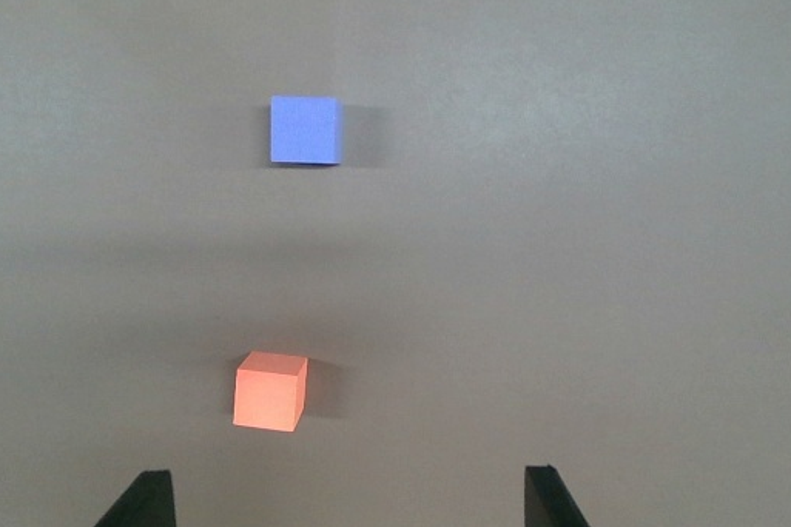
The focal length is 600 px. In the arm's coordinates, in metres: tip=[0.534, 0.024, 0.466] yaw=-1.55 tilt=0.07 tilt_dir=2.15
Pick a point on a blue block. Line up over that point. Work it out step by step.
Blue block: pixel (304, 131)
Spot straight below the gripper: (400, 249)
Offset right in the picture ≈ -0.085 m
Offset up in the picture ≈ 0.120 m
Picture right, in the arm's axes = (cos(yaw), sin(yaw)) = (cos(-1.55), sin(-1.55)) = (0.021, -1.000)
Picture up, in the arm's axes = (-sin(yaw), cos(yaw)) = (1.000, 0.021)
Move = offset right · picture right + offset up · picture up = -0.085 · (0.021, -1.000) + 0.120 · (1.000, 0.021) = (0.118, 0.088) m
New position = tip + move = (0.534, 0.024) + (0.118, 0.088) = (0.652, 0.112) m
Length of the move = √(0.118² + 0.088²) = 0.147 m
Lined up to begin with (within 0.02 m)? 0.147 ≥ 0.02, so no
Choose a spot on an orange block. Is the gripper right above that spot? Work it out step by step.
Orange block: pixel (270, 381)
Spot straight below the gripper: (400, 249)
Offset right in the picture ≈ -0.130 m
Offset up in the picture ≈ -0.123 m
Picture right, in the arm's axes = (cos(yaw), sin(yaw)) = (cos(-1.55), sin(-1.55)) = (0.021, -1.000)
Picture up, in the arm's axes = (-sin(yaw), cos(yaw)) = (1.000, 0.021)
Move = offset right · picture right + offset up · picture up = -0.130 · (0.021, -1.000) + (-0.123) · (1.000, 0.021) = (-0.126, 0.127) m
New position = tip + move = (0.534, 0.024) + (-0.126, 0.127) = (0.408, 0.151) m
Length of the move = √((-0.126)² + 0.127²) = 0.179 m
Lined up (within 0.02 m)? 0.179 ≥ 0.02, so no
